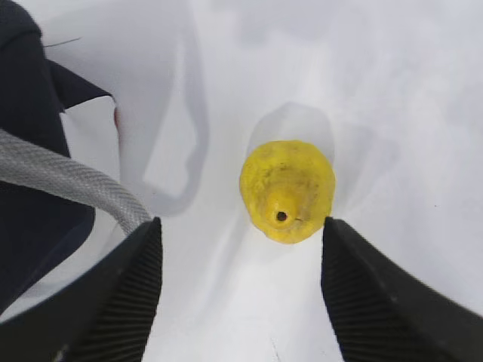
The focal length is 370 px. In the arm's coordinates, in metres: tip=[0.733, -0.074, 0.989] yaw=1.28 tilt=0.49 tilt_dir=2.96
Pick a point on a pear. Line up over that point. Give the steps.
Pear: at (287, 191)
Spot straight below the gripper: (247, 217)
Gap right in the image ≈ 0.024 m
Gap up in the image ≈ 0.017 m
Image right, in the arm's axes = (cos(yaw), sin(yaw)) = (cos(1.28), sin(1.28)) = (0.287, 0.958)
Image up, in the arm's axes = (-sin(yaw), cos(yaw)) = (-0.958, 0.287)
Move = gap right × image right + gap up × image up = 0.024 × (0.287, 0.958) + 0.017 × (-0.958, 0.287) = (-0.009, 0.028) m
Goal = tip + move = (0.733, -0.074) + (-0.009, 0.028) = (0.724, -0.046) m
Length of the move = √((-0.009)² + 0.028²) = 0.029 m
Already lined up (within 0.02 m)? 0.029 ≥ 0.02, so no
